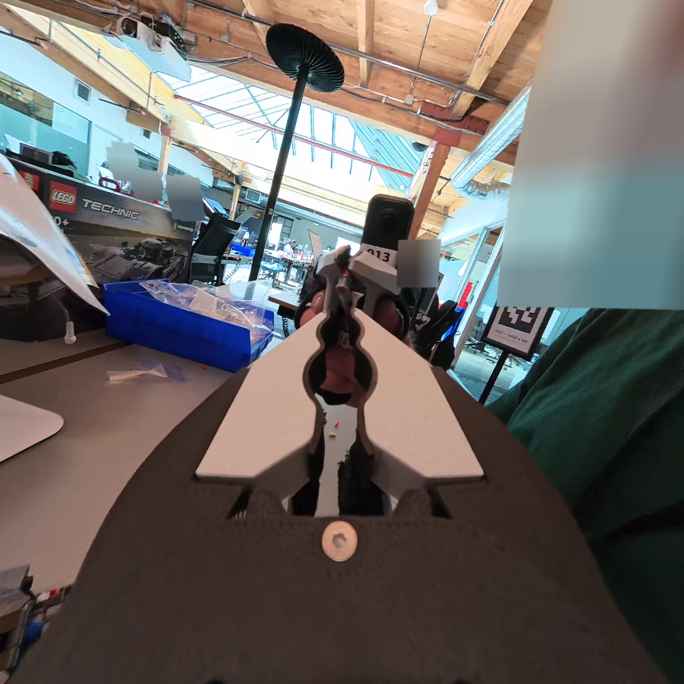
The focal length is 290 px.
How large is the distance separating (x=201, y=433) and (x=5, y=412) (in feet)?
1.38

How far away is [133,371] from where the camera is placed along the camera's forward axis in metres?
0.48

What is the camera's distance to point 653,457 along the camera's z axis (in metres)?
0.20

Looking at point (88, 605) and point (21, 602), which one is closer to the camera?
point (88, 605)

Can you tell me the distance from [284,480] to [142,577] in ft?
0.10

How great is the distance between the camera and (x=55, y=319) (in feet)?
1.59

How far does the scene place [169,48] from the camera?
3.38 meters

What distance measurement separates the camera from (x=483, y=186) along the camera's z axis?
4.33 metres

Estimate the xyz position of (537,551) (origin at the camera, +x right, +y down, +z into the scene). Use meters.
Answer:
(0.035, 0.037, 0.051)

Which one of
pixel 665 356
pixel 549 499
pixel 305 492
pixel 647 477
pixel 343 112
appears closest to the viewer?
pixel 549 499

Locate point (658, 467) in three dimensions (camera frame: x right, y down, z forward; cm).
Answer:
(21.2, 8.4, 19.2)

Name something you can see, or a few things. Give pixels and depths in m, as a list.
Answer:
- silver screw [339,541]: 0.052 m
- grey table [111,418]: 0.366 m
- dark green sleeve [607,425]: 0.229 m

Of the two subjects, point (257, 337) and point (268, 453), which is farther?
point (257, 337)

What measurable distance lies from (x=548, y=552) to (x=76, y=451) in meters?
0.42

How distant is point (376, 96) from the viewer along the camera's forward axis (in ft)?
12.30

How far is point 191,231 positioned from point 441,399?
857mm

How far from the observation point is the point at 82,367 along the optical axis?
445 millimetres

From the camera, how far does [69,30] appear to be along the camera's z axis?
169.67 inches
